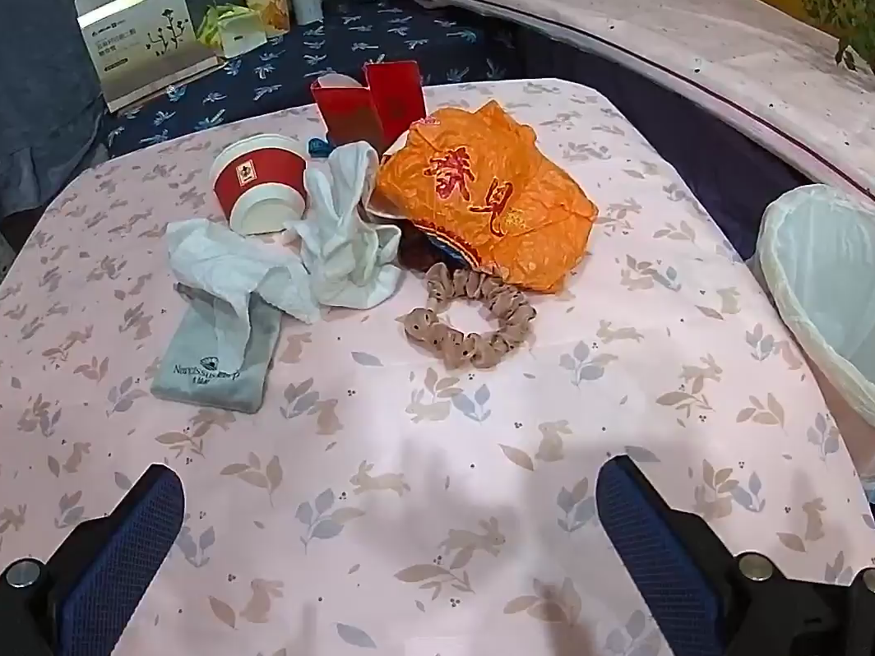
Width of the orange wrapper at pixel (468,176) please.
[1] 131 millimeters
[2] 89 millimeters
1
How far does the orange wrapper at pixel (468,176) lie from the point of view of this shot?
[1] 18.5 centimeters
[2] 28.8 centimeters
2
